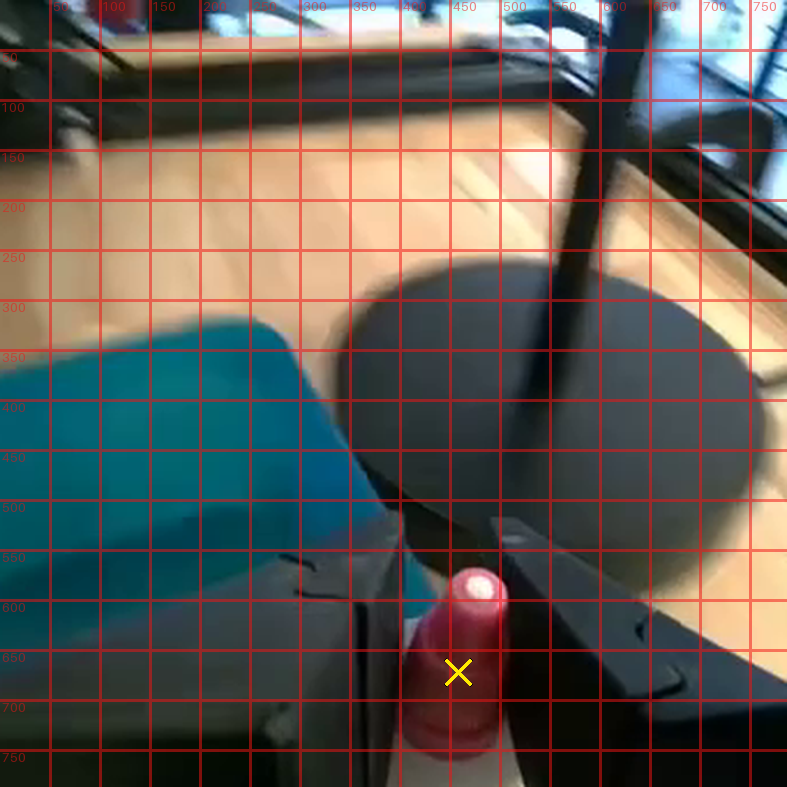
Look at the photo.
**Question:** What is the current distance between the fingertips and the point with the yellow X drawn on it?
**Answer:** Around 27mm.

